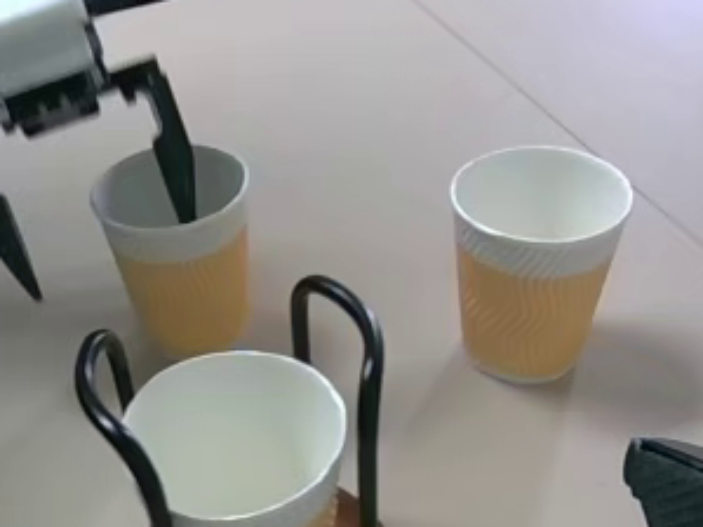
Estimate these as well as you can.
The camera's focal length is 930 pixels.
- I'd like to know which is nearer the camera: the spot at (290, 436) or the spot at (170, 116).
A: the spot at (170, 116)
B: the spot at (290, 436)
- B
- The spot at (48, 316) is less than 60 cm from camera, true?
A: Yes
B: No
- A
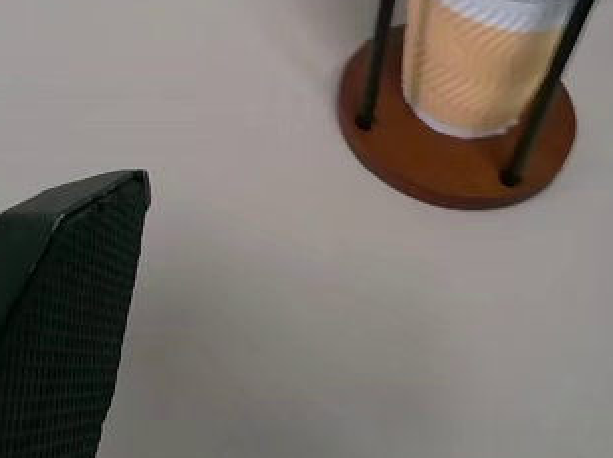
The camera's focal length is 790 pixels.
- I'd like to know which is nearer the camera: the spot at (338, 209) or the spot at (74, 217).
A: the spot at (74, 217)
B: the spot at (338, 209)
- A
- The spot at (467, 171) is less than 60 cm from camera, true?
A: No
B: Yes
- B
